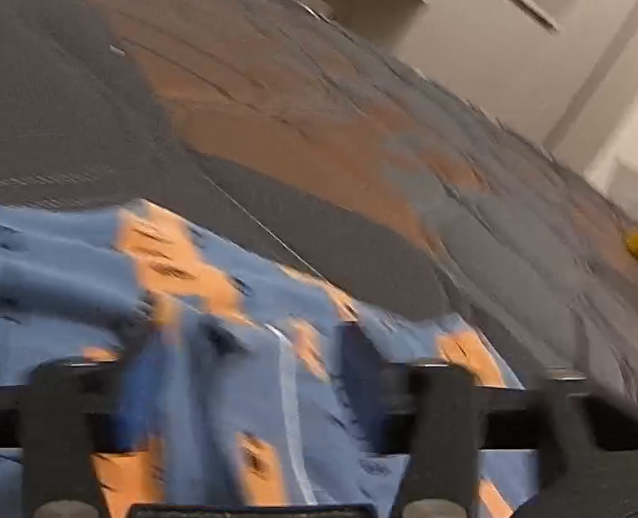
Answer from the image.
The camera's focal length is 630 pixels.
What's the distance from my viewpoint to the spot at pixel <547, 364>? Answer: 44.3 cm
Let me know the depth of the spot at pixel <541, 192>. Answer: 103.6 cm
Depth to the spot at pixel <581, 314>, please. Answer: 60.8 cm
I'm trying to figure out if the spot at pixel <71, 321> or the spot at pixel <342, 7> is closer to the camera. Which? Answer: the spot at pixel <71, 321>
What distance is the spot at pixel <393, 44> from the camera at? Answer: 183.8 cm
Check whether the distance from the camera to the spot at pixel <147, 288> exceeds 12 cm. Answer: yes
